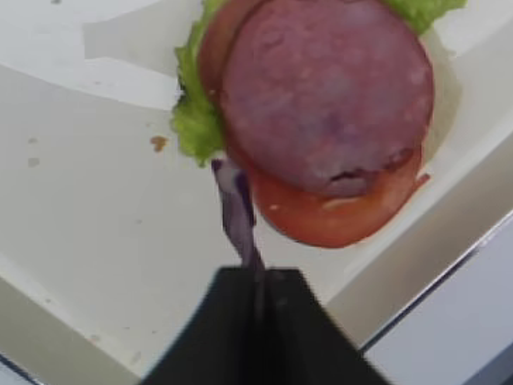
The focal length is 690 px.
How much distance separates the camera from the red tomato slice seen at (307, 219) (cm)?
22.2 cm
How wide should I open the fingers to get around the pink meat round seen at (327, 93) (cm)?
5.9 cm
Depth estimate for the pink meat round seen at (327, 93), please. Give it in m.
0.201 m
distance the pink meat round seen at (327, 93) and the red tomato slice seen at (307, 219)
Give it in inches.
1.7 in
